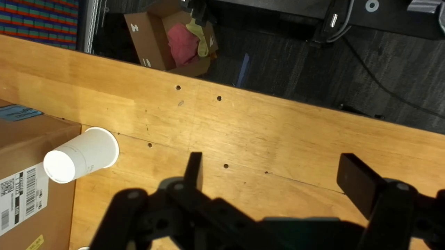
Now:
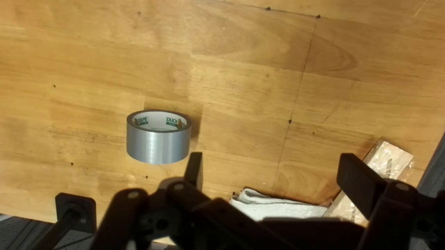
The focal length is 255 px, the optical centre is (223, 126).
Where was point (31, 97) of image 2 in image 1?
hidden
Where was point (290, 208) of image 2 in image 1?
out of view
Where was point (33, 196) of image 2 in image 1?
out of view
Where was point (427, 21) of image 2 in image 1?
out of view
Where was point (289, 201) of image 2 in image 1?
out of view
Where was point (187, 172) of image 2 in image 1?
on the gripper
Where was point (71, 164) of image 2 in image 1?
out of view
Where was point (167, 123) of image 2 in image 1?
out of view
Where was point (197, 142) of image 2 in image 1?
out of view
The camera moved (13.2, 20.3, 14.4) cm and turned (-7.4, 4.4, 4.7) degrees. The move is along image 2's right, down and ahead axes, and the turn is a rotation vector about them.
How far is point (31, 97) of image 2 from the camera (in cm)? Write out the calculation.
In image 1: hidden, so can't triangulate
Depth ≈ 42.5 cm
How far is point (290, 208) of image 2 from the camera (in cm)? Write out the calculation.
In image 1: out of view, so can't triangulate
Depth ≈ 45.1 cm
